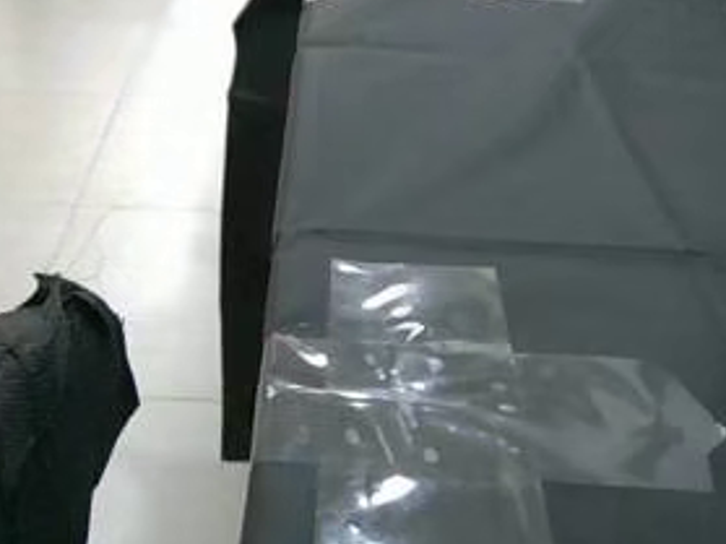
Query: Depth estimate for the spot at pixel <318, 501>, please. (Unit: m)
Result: roughly 0.260 meters
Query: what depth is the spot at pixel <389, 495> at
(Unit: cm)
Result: roughly 26.3 centimeters
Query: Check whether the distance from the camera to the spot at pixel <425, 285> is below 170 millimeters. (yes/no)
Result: no
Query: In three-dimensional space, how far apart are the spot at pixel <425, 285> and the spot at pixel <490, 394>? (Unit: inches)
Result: roughly 2.4 inches
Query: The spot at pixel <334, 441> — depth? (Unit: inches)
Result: roughly 11.0 inches
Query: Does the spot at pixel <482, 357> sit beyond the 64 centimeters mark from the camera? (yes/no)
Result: no
